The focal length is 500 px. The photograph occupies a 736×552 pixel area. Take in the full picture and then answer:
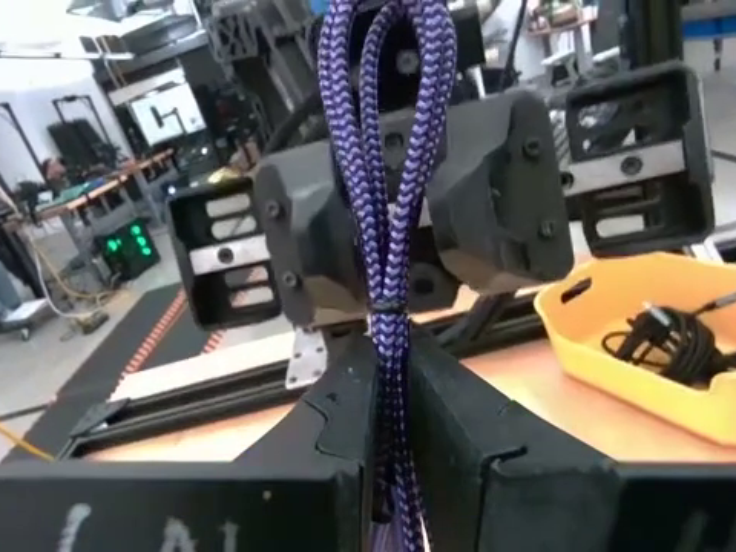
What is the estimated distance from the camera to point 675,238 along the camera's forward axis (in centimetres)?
16.7

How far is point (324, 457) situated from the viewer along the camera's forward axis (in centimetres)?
5.9

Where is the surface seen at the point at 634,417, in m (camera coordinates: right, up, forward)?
(0.223, -0.120, 0.428)

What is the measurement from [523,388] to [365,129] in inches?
17.45

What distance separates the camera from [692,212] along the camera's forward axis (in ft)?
0.542

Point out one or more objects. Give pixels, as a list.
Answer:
- looped cable [388, 384]

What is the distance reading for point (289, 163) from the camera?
0.544 feet

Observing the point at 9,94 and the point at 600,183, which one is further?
the point at 9,94

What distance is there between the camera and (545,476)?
47 millimetres

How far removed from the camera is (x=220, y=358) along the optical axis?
2.362 ft

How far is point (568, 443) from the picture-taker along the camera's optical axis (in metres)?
0.063

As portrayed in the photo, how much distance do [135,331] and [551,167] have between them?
3.604 metres

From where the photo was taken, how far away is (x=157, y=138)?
5.426m

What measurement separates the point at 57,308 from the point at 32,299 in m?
0.546

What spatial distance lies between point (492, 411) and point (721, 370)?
0.440m

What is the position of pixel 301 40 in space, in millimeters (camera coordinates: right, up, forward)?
(-52, 180, 378)

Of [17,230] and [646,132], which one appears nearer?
[646,132]
